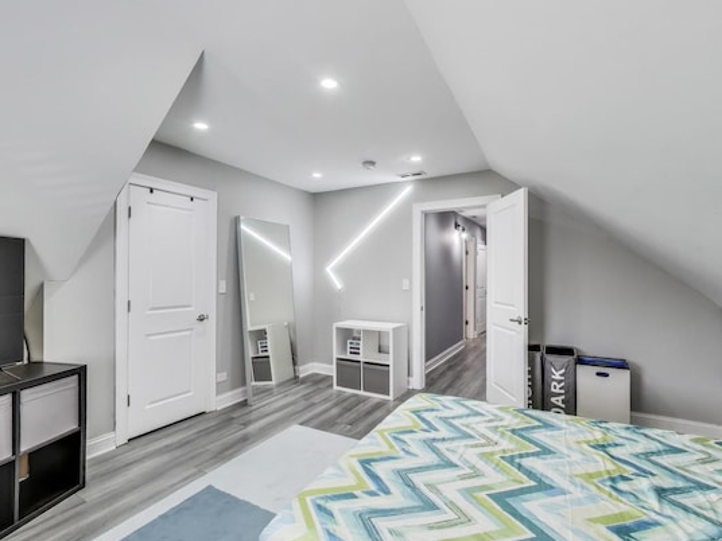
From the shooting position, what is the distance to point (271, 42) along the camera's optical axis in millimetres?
1799

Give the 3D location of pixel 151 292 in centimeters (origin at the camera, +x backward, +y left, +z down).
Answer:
(-303, 178, 19)

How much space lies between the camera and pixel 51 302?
2.47 metres

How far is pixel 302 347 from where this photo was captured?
4.70 m

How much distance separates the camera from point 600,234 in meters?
3.33

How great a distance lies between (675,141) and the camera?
1.16m

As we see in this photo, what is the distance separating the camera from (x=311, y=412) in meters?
3.43

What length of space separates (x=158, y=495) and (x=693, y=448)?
2.71 meters

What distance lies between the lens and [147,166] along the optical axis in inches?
119

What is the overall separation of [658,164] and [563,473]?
121cm

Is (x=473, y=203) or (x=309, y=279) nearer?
(x=473, y=203)

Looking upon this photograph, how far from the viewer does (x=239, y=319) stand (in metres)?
3.82

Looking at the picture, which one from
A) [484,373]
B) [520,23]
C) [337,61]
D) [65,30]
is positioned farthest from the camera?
[484,373]

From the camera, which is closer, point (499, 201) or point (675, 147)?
point (675, 147)

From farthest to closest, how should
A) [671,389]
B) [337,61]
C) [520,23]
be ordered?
[671,389] > [337,61] > [520,23]

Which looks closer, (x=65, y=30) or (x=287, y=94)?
(x=65, y=30)

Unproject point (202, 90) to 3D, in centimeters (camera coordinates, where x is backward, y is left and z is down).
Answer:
(-225, 99, -112)

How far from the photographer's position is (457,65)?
179cm

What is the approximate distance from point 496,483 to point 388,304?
318 centimetres

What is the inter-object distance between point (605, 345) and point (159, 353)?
157 inches

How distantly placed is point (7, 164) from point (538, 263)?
3970mm

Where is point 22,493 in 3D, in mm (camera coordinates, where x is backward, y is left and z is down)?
(-2084, 1997, 1316)

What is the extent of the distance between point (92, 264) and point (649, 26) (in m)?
3.30
